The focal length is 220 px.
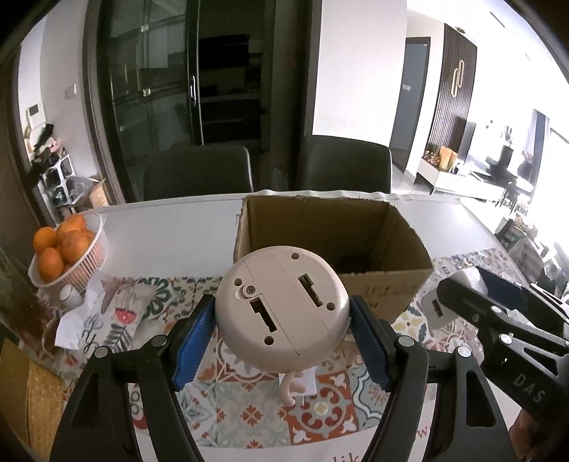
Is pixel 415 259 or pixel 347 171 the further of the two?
pixel 347 171

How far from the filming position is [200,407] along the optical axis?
21.7cm

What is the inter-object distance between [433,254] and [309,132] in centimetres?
110.9

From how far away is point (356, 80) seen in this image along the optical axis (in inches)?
40.86

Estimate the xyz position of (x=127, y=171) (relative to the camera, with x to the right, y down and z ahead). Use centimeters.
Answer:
(-122.1, -55.1, 134.2)

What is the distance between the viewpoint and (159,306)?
1.083 ft

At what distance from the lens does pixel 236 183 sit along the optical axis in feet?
2.06

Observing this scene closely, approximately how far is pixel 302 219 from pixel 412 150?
2978 mm

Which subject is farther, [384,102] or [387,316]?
[384,102]

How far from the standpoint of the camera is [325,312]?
97 millimetres

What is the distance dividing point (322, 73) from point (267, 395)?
145.2 cm

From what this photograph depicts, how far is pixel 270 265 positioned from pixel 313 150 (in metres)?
0.73

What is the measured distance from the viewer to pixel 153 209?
543 millimetres

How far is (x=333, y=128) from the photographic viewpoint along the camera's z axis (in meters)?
1.27

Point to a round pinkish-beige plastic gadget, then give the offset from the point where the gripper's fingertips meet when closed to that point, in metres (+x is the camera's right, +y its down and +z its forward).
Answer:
[281, 309], offset (0.000, -0.004, -0.033)

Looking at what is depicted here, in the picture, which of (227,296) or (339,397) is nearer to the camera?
(227,296)

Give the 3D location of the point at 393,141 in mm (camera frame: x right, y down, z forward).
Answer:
(1934, -1746, 3156)

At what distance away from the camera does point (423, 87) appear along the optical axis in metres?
1.82
